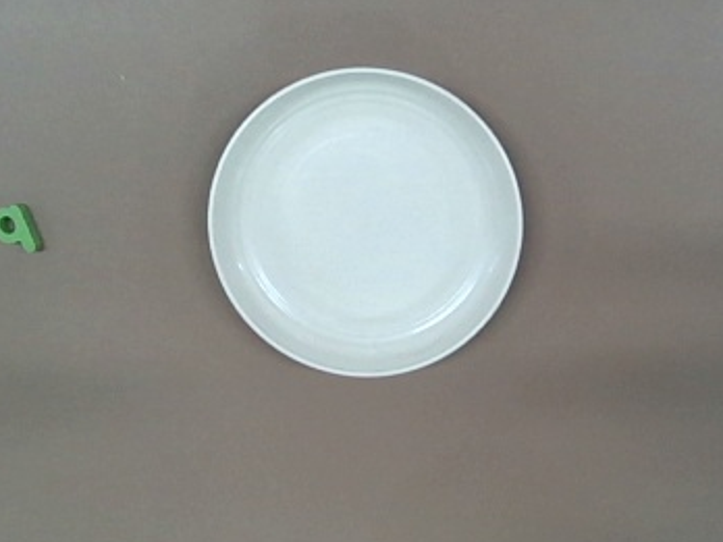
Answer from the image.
Report the depth value at pixel (204,534). (Unit: centimeters) Answer in JSON.
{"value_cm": 59.7}

Please determine how far apart pixel (11,121) and pixel (204,534) are. (Unit: centimeters) Answer in JSON.
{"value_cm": 31.8}

the depth at pixel (129,412), in centimeters? Answer in JSON.
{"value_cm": 57.7}

What depth does the camera see pixel (123,104) at, in centimeters? Answer in JSON.
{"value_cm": 52.6}

